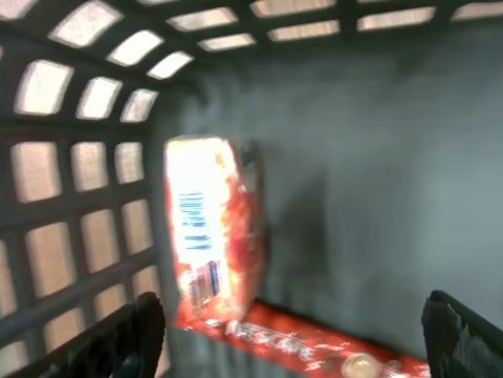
**From the tips of the fingers, how far is it to the red packet at (288,340)?
(A) 6.1 in
(B) 3.7 in**
(B) 3.7 in

